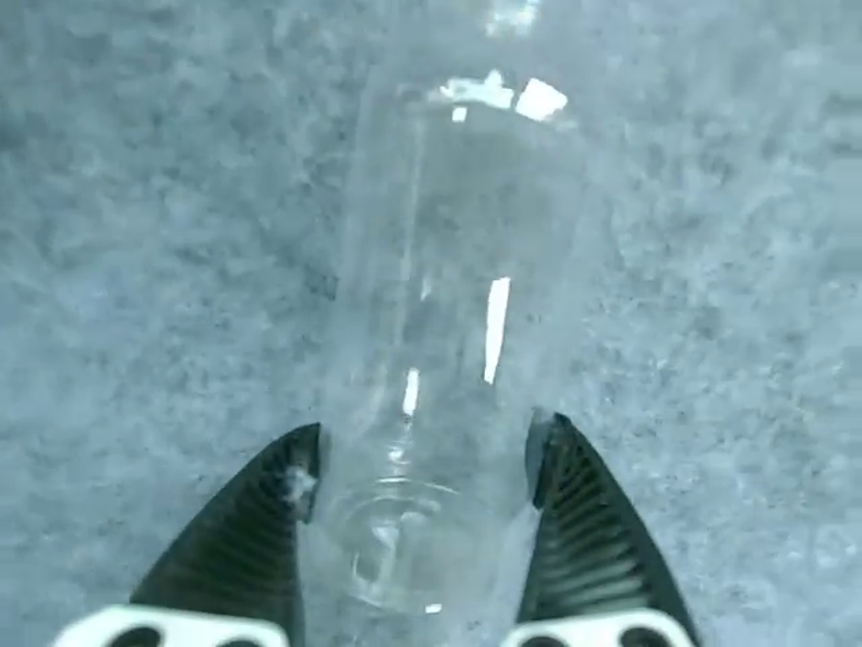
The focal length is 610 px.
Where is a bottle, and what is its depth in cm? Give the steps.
Location: (468, 189)
Endpoints: (338, 288), (553, 315)
Apparent size = sqrt((553 - 338)^2 + (315 - 288)^2) = 217 px
Actual size ≈ 4.7 cm
Distance from the camera = focal length * actual size / apparent size = 610 * 4.7 / 217 = 13.2 cm
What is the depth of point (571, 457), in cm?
11.1
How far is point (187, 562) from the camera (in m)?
0.082
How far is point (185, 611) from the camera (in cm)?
7.6
